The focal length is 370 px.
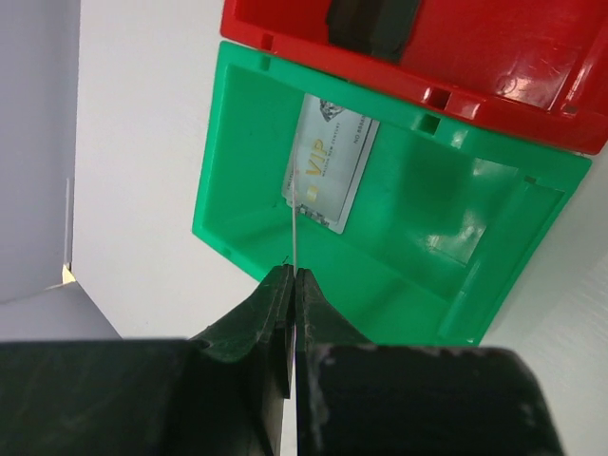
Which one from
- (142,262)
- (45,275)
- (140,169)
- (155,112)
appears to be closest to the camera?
(155,112)

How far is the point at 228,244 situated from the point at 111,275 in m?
0.373

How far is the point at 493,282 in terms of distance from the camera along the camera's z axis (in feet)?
0.587

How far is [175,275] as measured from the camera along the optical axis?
422 millimetres

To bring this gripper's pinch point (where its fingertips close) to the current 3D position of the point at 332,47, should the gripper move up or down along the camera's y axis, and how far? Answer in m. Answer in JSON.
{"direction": "up", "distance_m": 0.095}

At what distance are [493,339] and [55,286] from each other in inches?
27.40

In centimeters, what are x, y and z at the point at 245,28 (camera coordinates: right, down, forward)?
(-3.1, -10.0, 18.1)

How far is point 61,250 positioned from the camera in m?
0.612

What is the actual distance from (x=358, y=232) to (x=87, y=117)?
0.395 metres

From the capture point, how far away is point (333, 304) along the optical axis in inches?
8.14

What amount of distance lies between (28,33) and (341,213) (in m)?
0.431

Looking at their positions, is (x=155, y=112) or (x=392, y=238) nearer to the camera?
(x=392, y=238)

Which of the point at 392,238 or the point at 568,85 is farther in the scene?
the point at 392,238

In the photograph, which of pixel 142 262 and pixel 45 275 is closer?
pixel 142 262

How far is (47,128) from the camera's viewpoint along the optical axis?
0.492 m

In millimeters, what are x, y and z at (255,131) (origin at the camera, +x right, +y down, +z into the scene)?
(-33, -63, 233)

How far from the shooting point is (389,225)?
0.247 metres

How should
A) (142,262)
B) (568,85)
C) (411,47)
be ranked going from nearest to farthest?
1. (568,85)
2. (411,47)
3. (142,262)

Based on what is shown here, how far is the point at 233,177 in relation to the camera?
238 millimetres

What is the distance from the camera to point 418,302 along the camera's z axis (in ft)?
0.754

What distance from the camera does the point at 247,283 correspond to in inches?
13.77

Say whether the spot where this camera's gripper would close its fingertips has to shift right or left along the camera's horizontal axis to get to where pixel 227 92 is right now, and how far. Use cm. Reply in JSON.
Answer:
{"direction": "left", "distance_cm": 3.9}

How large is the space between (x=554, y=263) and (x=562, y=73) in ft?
0.310

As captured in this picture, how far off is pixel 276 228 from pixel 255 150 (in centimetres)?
5.6

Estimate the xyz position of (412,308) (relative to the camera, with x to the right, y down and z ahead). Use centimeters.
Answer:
(6.3, 4.6, 22.3)

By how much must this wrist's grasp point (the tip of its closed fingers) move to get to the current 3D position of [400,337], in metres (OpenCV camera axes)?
(0.053, 0.040, 0.047)

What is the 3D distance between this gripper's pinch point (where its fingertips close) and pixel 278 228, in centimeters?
11.6
